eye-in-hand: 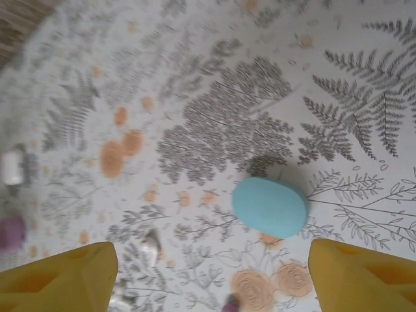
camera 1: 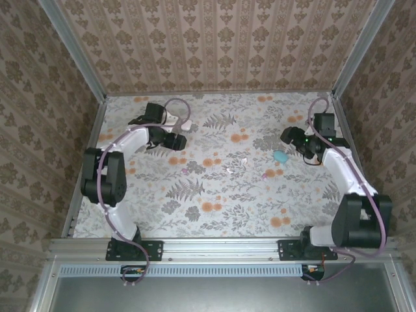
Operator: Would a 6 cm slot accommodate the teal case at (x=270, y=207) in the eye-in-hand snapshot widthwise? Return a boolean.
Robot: true
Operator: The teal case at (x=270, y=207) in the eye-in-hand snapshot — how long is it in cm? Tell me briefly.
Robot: The estimated length of the teal case at (x=270, y=207) in the eye-in-hand snapshot is 5.8 cm.
